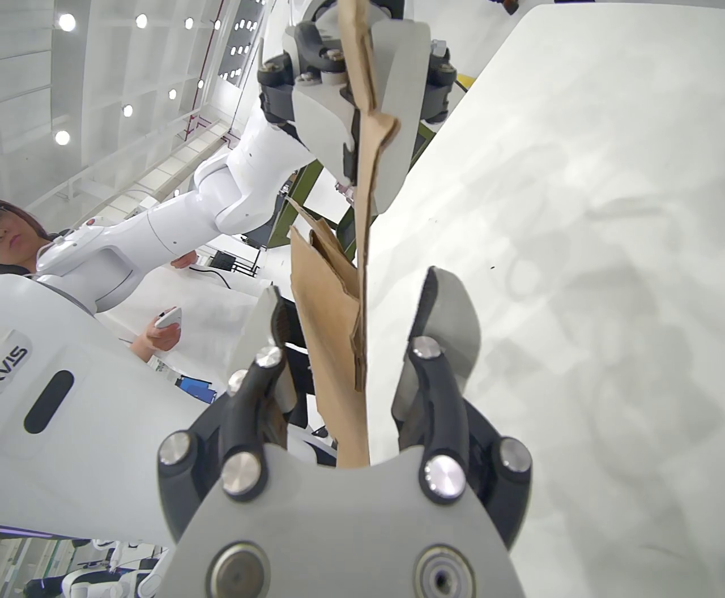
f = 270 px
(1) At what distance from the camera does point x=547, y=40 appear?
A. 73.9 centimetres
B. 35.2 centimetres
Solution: B
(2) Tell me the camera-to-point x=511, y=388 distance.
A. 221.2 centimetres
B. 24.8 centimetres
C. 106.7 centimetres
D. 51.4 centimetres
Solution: B
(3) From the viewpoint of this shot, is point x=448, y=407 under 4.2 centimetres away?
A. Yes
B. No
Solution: B
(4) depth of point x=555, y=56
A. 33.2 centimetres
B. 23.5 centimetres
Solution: A
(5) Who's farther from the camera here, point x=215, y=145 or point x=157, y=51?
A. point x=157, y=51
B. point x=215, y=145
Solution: B
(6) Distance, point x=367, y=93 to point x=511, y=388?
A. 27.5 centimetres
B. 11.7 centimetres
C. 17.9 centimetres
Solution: A
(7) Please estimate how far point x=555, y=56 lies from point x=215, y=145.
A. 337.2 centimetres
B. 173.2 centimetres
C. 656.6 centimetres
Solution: C
